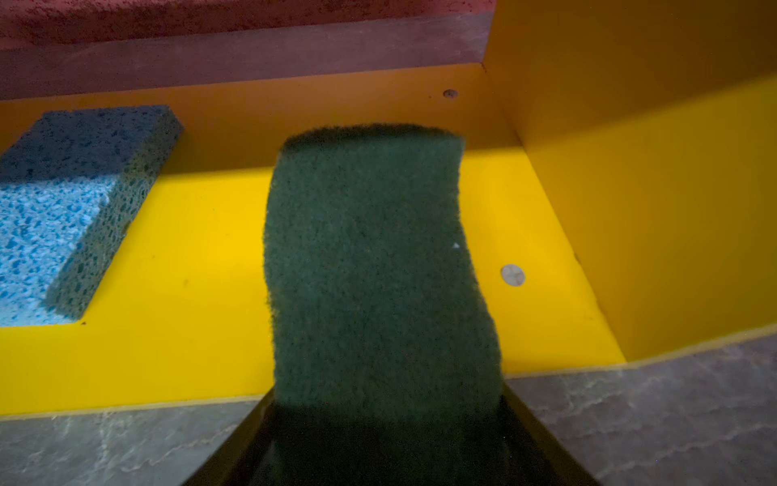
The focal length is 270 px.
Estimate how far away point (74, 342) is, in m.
0.109
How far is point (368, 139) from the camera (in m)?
0.127
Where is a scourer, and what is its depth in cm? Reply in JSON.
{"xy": [389, 375], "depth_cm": 7.6}
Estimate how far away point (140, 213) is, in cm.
14.1
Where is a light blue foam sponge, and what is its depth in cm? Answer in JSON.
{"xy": [79, 169], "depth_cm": 13.7}
